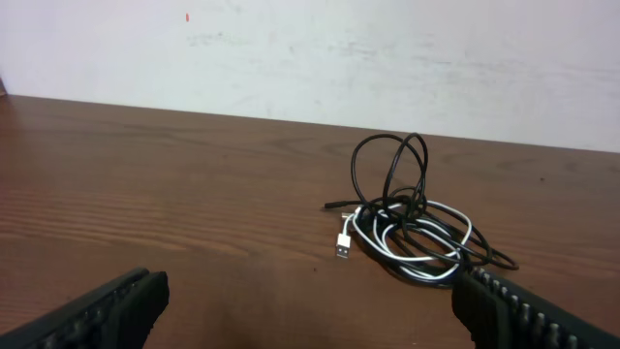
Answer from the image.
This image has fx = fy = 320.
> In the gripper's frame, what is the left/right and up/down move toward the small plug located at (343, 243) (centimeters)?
3.3cm to the right; 13.8cm down
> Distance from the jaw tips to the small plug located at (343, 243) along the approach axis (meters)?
roughly 0.194m
